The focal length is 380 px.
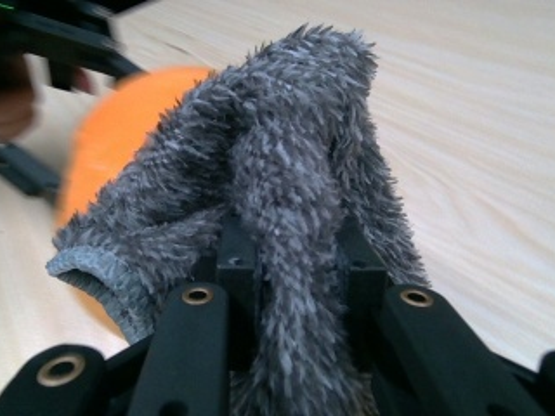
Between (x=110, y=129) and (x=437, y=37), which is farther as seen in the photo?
(x=437, y=37)

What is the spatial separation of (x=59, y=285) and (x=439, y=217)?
0.708 ft

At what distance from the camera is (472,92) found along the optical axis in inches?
11.23

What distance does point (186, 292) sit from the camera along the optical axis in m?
0.07

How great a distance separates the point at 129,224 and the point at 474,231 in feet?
0.58

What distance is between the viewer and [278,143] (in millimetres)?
84

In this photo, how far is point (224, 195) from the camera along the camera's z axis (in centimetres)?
9.5

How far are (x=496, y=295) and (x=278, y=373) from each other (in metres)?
0.14

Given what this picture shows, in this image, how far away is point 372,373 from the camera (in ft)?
0.25

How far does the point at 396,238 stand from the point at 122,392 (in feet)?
0.24

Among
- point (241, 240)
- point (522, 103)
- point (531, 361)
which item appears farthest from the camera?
point (522, 103)

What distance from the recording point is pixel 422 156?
245 millimetres

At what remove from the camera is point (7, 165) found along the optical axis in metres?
0.15

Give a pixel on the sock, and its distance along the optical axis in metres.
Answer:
[288,200], 0.081 metres

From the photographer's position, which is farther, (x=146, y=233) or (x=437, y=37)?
(x=437, y=37)

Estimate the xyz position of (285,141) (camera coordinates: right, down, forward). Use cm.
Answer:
(0.2, -1.5, 8.4)

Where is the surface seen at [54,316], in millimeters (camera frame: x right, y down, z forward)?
(-120, 58, 193)

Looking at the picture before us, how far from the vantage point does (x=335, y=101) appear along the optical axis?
0.09m
